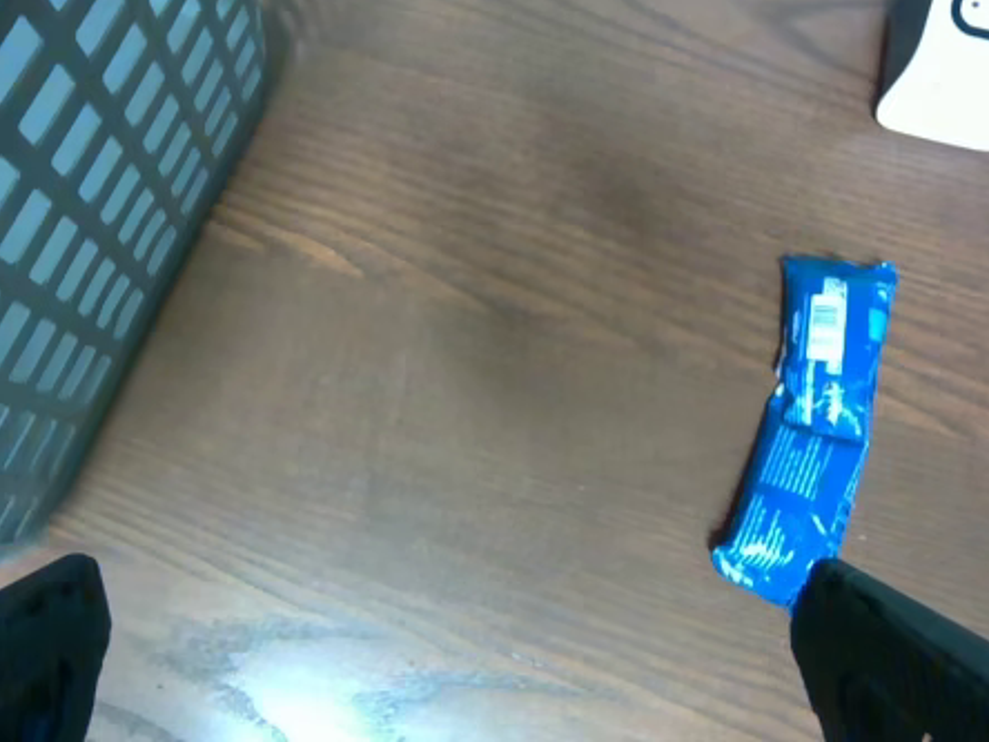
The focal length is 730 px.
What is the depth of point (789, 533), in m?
0.36
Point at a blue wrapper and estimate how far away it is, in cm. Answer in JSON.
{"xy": [814, 437], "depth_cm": 37.5}
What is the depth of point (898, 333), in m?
0.41
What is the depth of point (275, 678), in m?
0.37
